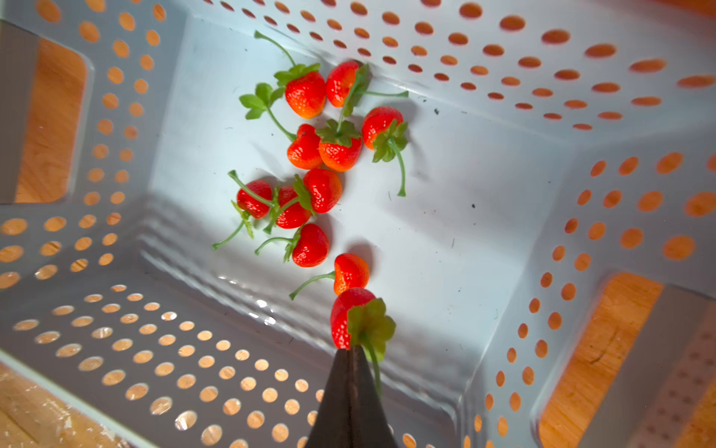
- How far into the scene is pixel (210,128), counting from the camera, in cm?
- 18.6 cm.
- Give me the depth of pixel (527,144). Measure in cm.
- 15.0 cm.
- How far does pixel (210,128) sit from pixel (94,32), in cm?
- 6.9 cm.
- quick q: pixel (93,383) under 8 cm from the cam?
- No.
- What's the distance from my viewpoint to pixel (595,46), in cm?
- 8.3 cm.
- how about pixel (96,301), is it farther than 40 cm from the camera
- No.
